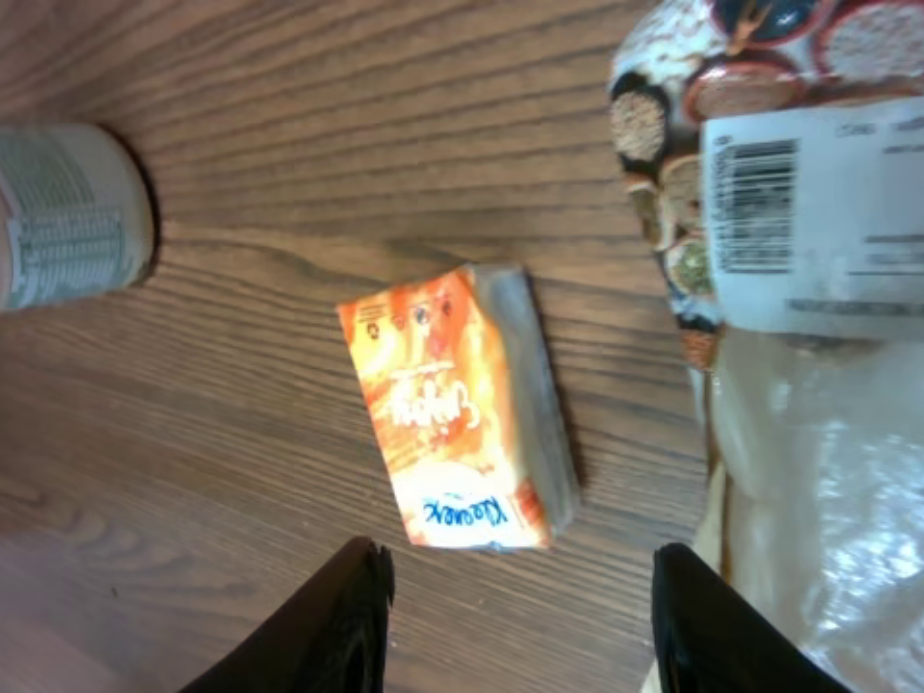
1. To line the packet near (445, 333) up horizontally with the jar in the image, which way should it slide, left or right?
a. left
b. right
a. left
2. If arms enter from the left and right edges of the photo and the nearer arm always does the grasp, should the left arm take the jar?
a. no
b. yes
b. yes
